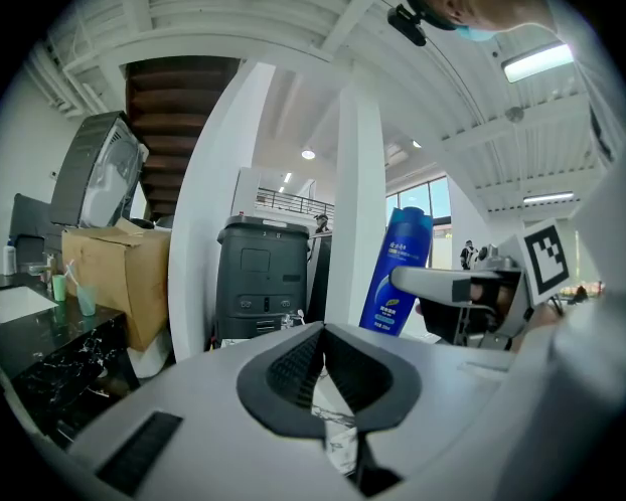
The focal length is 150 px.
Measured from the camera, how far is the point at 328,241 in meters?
1.174

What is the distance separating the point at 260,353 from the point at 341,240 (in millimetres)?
786

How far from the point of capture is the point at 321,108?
349.2 centimetres

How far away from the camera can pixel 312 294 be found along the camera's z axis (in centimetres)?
122.5

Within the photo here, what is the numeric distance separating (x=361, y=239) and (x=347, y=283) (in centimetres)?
22.5

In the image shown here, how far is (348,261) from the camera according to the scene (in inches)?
29.13

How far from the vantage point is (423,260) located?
0.146 meters

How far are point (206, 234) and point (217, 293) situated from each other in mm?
393

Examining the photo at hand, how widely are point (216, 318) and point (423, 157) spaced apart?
7107 millimetres

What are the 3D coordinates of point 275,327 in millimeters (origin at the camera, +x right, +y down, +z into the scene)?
(-227, 460, 842)

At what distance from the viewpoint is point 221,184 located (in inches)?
41.06

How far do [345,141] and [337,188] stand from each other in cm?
34.0

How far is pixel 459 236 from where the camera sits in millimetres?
3789

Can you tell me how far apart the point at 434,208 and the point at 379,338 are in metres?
7.011

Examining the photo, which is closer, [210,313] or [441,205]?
[210,313]

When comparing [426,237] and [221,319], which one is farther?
[221,319]

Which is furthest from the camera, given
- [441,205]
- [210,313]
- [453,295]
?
[441,205]

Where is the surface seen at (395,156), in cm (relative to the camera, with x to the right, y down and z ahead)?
(302.1, -350.5, 466.0)

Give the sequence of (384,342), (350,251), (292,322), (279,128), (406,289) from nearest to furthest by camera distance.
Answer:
(384,342)
(406,289)
(292,322)
(350,251)
(279,128)

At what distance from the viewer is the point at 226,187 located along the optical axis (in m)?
1.240

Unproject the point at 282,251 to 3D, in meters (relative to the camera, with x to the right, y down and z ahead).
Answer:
(-0.181, 0.003, 0.885)

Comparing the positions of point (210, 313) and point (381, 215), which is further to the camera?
point (210, 313)

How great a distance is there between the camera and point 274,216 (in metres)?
5.935
